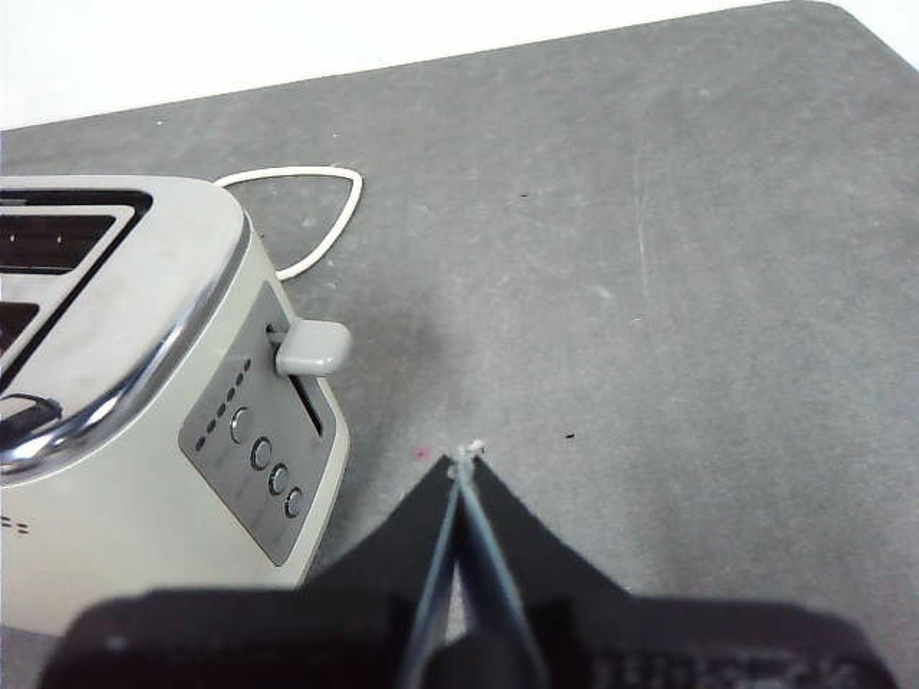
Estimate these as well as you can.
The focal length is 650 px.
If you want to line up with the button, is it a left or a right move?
Easy: left.
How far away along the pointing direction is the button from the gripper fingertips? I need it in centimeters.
The button is 12.2 cm ahead.
